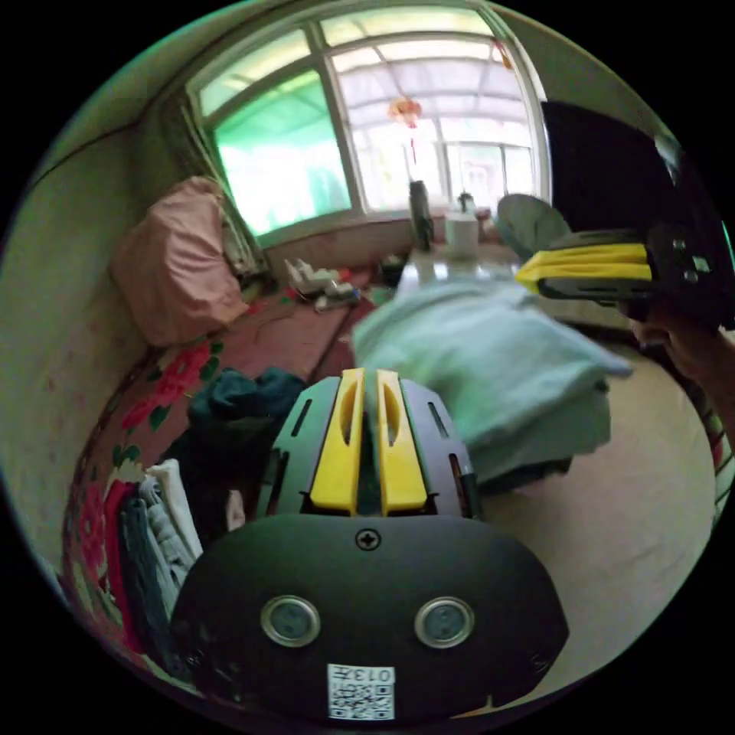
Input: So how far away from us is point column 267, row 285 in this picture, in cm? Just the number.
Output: 123.1
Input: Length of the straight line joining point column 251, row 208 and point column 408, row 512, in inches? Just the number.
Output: 67.9
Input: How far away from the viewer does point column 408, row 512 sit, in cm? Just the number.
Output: 6.1
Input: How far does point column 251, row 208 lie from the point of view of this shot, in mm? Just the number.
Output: 1058
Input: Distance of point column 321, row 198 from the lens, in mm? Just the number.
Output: 942
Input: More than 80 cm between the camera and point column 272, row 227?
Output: Yes
